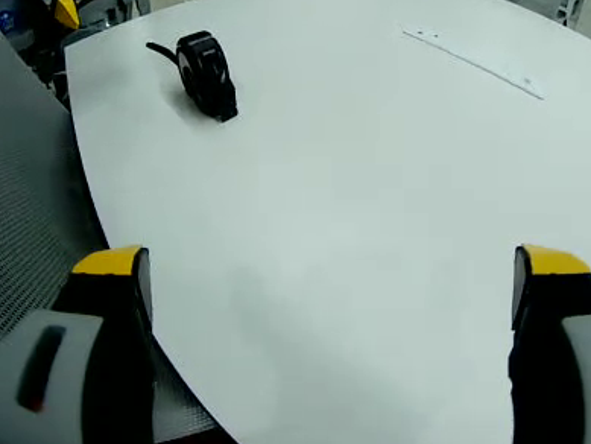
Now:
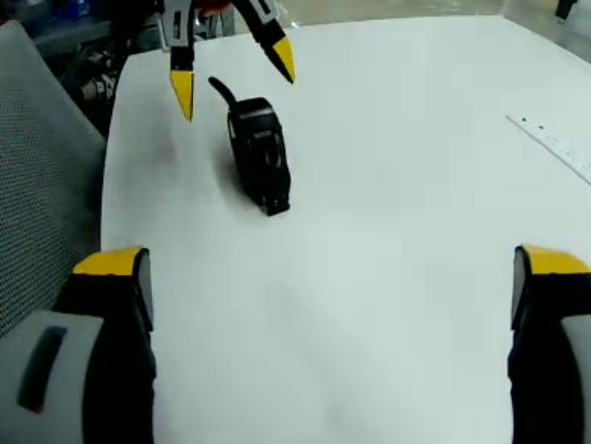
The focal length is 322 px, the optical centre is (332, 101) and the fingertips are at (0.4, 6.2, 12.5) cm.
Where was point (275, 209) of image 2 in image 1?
[227, 115]
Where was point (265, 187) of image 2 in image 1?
[214, 98]
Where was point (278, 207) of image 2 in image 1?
[229, 113]
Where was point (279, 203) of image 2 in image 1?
[229, 109]
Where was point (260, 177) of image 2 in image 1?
[210, 90]
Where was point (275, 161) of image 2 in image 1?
[221, 74]
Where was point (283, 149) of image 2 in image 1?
[225, 65]
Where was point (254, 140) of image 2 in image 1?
[203, 58]
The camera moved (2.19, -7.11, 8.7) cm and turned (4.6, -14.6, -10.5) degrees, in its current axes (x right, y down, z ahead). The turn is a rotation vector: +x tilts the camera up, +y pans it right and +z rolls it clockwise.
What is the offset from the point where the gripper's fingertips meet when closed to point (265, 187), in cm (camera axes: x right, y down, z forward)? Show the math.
In image 1: (214, 98)
Lens distortion: too large to triangulate
Depth ≈ 29.0 cm
Right of the camera ≈ -6.3 cm
Down from the camera ≈ 8.1 cm
From the fingertips = (right, down, depth) - fingertips = (-6.3, 8.1, 29.0) - (0.4, 6.2, 12.5) = (-6.7, 1.9, 16.5) cm
Would the fingertips close on that exact spot? no
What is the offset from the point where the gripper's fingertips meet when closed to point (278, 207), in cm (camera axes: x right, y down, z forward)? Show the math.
In image 1: (229, 113)
Lens distortion: too large to triangulate
Depth ≈ 29.1 cm
Right of the camera ≈ -5.1 cm
Down from the camera ≈ 10.1 cm
From the fingertips = (right, down, depth) - fingertips = (-5.1, 10.1, 29.1) - (0.4, 6.2, 12.5) = (-5.5, 3.9, 16.6) cm
Would the fingertips close on that exact spot? no
